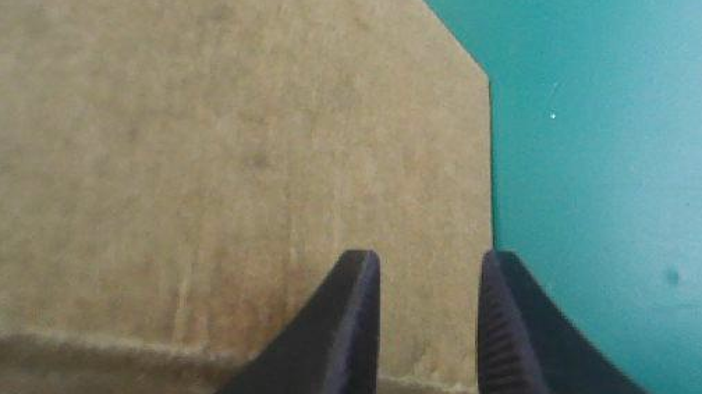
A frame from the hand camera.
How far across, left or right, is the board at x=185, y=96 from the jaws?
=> 36 millimeters to the left to line up with the board at x=185, y=96.
